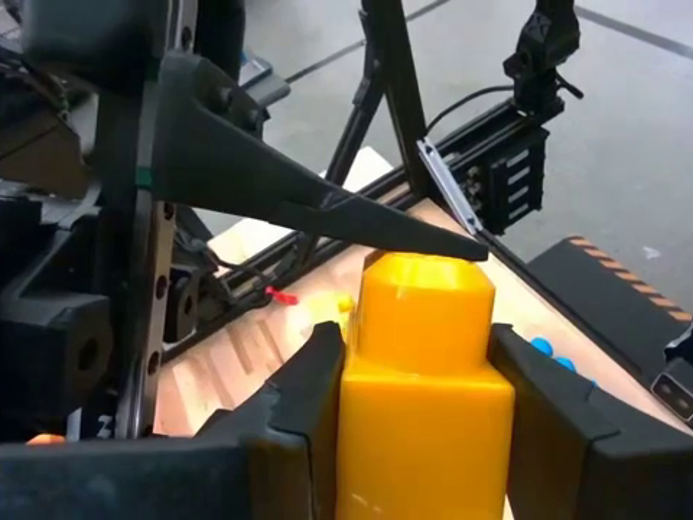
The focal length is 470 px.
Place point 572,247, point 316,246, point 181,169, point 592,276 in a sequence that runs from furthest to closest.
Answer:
1. point 572,247
2. point 592,276
3. point 316,246
4. point 181,169

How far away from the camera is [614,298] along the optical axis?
1.357m

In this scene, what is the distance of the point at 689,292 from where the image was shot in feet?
4.546

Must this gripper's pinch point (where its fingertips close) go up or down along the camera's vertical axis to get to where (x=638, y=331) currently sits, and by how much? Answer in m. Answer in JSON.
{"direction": "down", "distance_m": 0.183}

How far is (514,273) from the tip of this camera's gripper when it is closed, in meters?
0.527

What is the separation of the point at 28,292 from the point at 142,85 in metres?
0.050

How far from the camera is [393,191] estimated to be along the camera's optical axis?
73.8 cm

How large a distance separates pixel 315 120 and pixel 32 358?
2477 mm

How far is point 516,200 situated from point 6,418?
833 millimetres

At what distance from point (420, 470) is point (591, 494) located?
0.094ft

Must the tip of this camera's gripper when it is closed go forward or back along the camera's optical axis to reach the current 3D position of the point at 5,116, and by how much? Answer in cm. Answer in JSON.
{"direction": "forward", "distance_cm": 25.2}

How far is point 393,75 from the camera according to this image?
0.567 meters

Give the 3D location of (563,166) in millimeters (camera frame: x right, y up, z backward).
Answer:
(884, 379, -1844)

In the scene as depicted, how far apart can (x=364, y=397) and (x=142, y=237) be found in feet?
0.222

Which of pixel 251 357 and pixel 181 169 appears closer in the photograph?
pixel 181 169

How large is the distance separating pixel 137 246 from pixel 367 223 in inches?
2.15

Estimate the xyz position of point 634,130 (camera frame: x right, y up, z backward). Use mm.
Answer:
(1200, 539, -1865)

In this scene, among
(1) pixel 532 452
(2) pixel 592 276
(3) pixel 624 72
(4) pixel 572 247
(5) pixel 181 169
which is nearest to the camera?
(1) pixel 532 452

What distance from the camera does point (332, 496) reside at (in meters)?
0.078

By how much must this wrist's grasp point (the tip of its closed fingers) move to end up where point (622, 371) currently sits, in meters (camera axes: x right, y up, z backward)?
(0.281, -0.100, -0.373)

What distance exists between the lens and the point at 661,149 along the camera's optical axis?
1765mm

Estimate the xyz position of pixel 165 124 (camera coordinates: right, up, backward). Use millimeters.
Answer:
(-36, 27, -96)

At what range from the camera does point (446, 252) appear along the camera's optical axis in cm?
10.9

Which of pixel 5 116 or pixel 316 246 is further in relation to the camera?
pixel 316 246

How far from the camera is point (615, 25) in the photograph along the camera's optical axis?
2355mm

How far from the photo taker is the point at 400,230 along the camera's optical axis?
108mm
